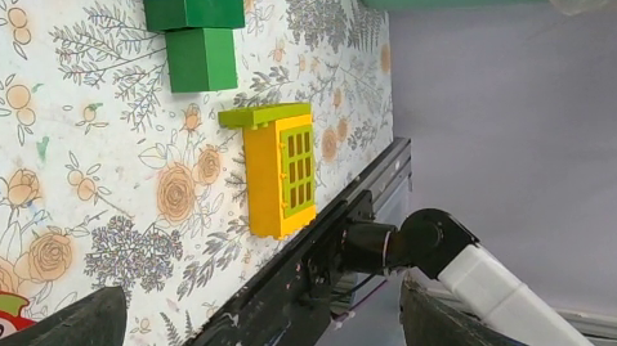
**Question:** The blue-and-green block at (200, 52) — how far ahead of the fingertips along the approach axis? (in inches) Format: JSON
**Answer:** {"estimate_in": 8.2}

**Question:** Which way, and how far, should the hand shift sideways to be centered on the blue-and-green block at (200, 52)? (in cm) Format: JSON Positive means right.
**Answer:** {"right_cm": -4.3}

